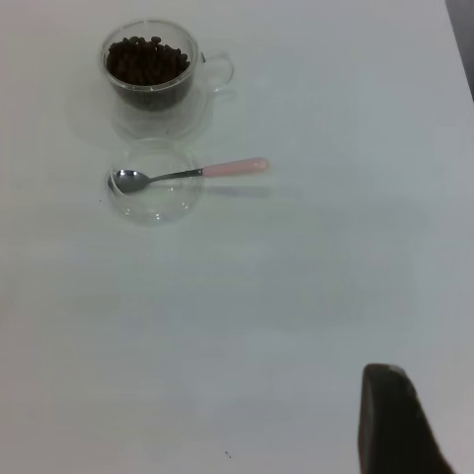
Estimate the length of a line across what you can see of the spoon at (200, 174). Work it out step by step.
Physical size: about 14.6 cm
Opposite edges: (108, 183), (266, 169)
Size in the image = sqrt((266 - 108)^2 + (183 - 169)^2) = 159 px
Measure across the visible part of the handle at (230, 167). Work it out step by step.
Physical size: about 6.3 cm
Opposite edges: (202, 170), (269, 164)
Size in the image = sqrt((269 - 202)^2 + (170 - 164)^2) = 67 px
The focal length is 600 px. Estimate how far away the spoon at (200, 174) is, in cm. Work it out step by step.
Distance = focal length * physical size / size in the image = 600 * 14.6 / 159 = 55.1 cm
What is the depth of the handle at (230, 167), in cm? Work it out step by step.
Distance = focal length * physical size / size in the image = 600 * 6.3 / 67 = 56.4 cm
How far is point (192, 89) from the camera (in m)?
0.607
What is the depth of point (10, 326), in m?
0.487
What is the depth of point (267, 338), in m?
0.487
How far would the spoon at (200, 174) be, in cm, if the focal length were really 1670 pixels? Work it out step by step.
Distance = focal length * physical size / size in the image = 1670 * 14.6 / 159 = 153.3 cm
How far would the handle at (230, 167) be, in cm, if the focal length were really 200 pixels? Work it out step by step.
Distance = focal length * physical size / size in the image = 200 * 6.3 / 67 = 18.8 cm
